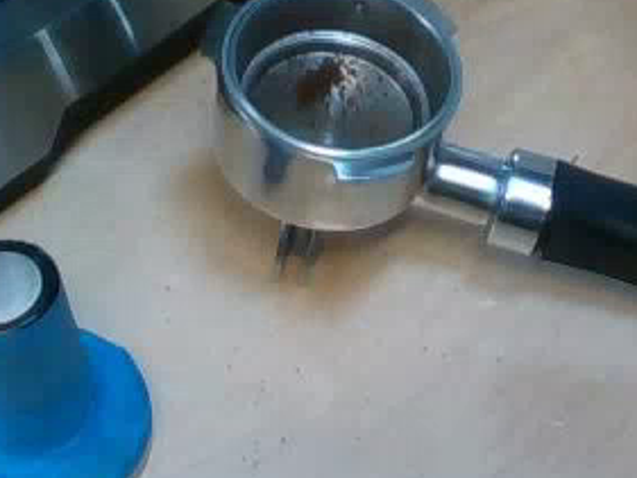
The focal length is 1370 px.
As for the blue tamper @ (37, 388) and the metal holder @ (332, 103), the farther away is the metal holder.
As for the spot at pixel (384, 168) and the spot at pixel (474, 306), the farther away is the spot at pixel (474, 306).
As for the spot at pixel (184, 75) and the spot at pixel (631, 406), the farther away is the spot at pixel (184, 75).
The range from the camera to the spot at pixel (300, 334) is 36.1 centimetres.
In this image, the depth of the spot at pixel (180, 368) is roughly 35.5 centimetres.
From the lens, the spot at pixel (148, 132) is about 40.0 centimetres away.
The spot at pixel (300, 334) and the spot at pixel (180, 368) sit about 3.2 centimetres from each other.
